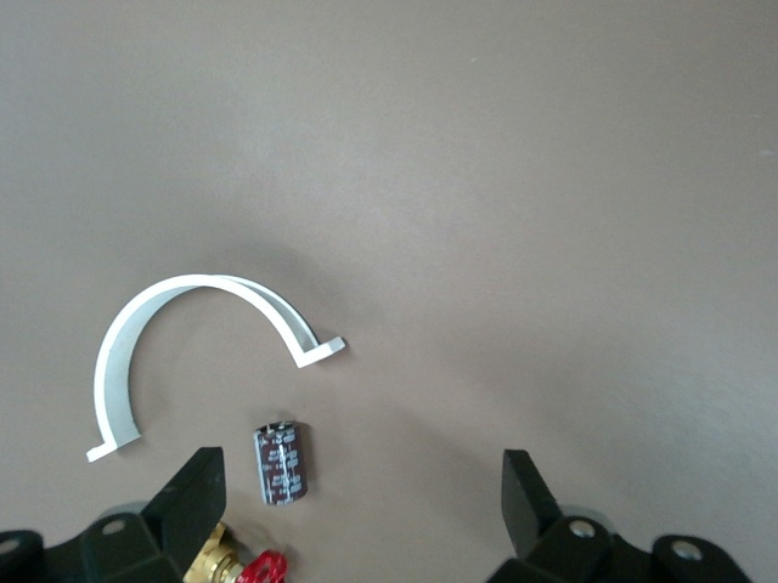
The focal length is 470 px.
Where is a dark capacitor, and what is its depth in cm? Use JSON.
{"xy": [282, 462], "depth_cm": 30.1}
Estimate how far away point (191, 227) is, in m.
0.333
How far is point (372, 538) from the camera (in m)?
0.318
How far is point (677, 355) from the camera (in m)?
0.279
